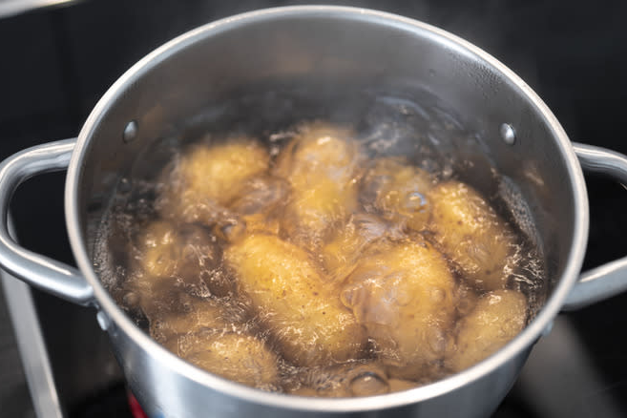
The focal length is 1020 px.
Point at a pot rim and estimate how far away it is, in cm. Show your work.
Pixel: (328, 402)
Opposite edges: (65, 188), (584, 249)
Size in the image = √((584 - 65)² + (249 - 188)²) = 523 px
Physical size ≈ 20.5 cm
Depth = focal length × physical size / size in the image = 1020 × 20.5 / 523 = 40.0 cm
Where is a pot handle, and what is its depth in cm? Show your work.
Pixel: (0, 232)
Opposite edges: (11, 156), (44, 289)
Size in the image = √((44 - 11)² + (289 - 156)²) = 137 px
Physical size ≈ 5.6 cm
Depth = focal length × physical size / size in the image = 1020 × 5.6 / 137 = 41.7 cm
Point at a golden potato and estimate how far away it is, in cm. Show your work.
Pixel: (294, 301)
Opposite edges: (240, 240), (345, 359)
Size in the image = √((345 - 240)² + (359 - 240)²) = 159 px
Physical size ≈ 7.3 cm
Depth = focal length × physical size / size in the image = 1020 × 7.3 / 159 = 46.8 cm
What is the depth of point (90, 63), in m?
0.63
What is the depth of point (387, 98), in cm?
55.7
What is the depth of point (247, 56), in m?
0.52
